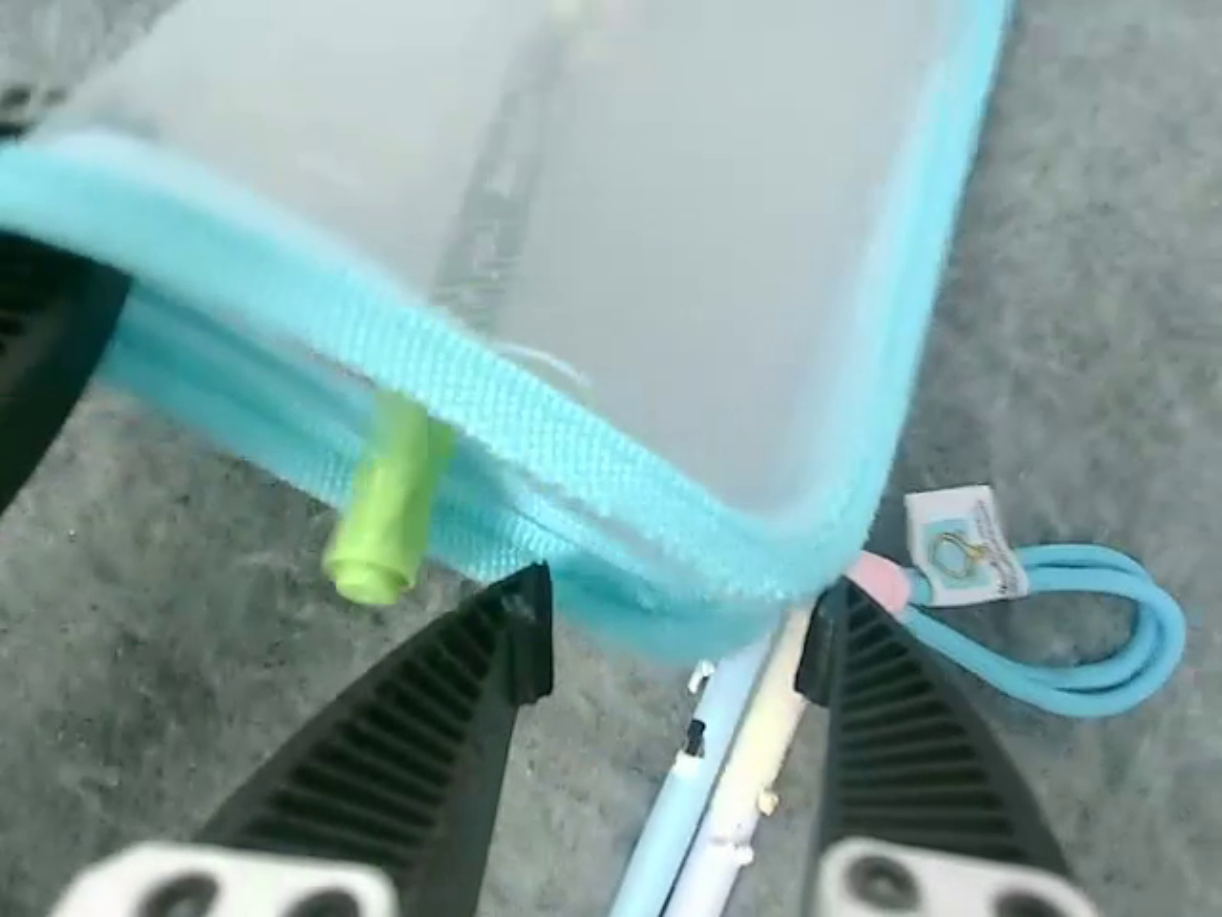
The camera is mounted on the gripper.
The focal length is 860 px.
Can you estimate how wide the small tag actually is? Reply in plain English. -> Best guess: 2.5 cm.
